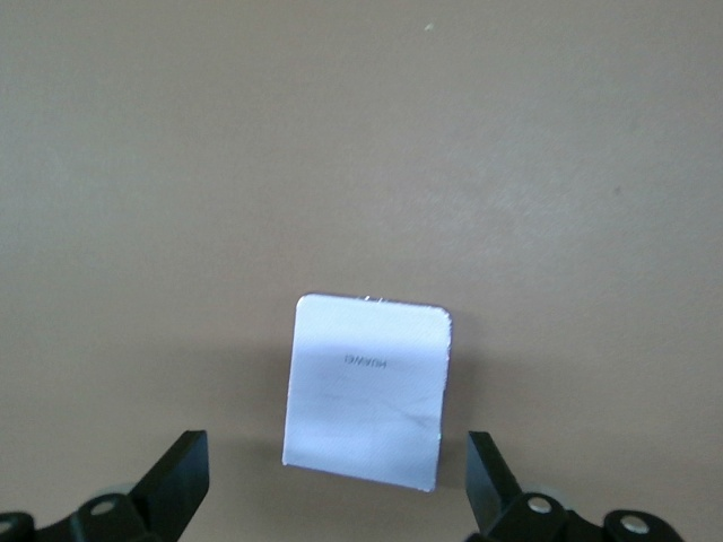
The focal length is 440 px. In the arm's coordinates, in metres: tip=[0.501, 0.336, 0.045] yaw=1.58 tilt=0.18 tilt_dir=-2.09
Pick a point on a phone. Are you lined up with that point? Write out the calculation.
Phone: pixel (368, 391)
Where the gripper would land: (356, 409)
Error right in the image ≈ 0.006 m
Error up in the image ≈ 0.009 m
Image right, in the arm's axes = (cos(yaw), sin(yaw)) = (cos(1.58), sin(1.58)) = (-0.009, 1.000)
Image up, in the arm's axes = (-sin(yaw), cos(yaw)) = (-1.000, -0.009)
Move = error right · image right + error up · image up = 0.006 · (-0.009, 1.000) + 0.009 · (-1.000, -0.009) = (-0.009, 0.006) m
Target = tip + move = (0.501, 0.336) + (-0.009, 0.006) = (0.492, 0.342) m
Distance to move = √((-0.009)² + 0.006²) = 0.011 m
Lined up (within 0.02 m)? 0.011 < 0.02, so yes
